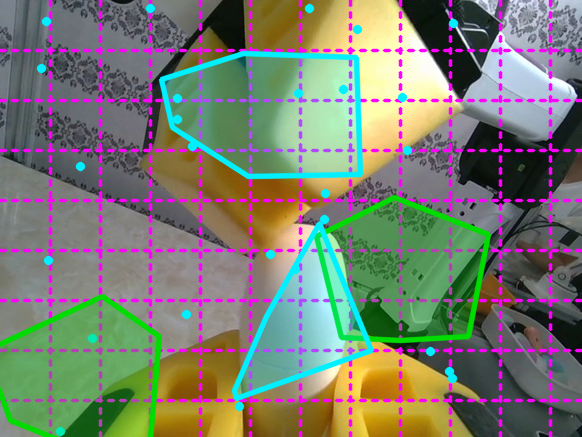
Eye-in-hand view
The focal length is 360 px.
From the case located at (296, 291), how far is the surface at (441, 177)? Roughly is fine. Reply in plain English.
Somewhere around 741 mm.
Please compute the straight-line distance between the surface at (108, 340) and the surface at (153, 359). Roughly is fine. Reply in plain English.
Just about 60 mm.
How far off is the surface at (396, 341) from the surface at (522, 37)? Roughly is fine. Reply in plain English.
Roughly 573 mm in a straight line.
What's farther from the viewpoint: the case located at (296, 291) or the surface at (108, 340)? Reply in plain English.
The farther one is the surface at (108, 340).
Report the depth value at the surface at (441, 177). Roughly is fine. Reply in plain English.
The depth is 727 mm.
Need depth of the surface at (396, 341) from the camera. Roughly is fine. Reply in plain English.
About 448 mm from the camera.
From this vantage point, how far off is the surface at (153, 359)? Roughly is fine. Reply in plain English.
445 mm or so.
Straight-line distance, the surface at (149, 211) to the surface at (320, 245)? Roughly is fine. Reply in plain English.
approx 803 mm
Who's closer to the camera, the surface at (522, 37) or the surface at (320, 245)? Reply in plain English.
Looks like the surface at (320, 245).
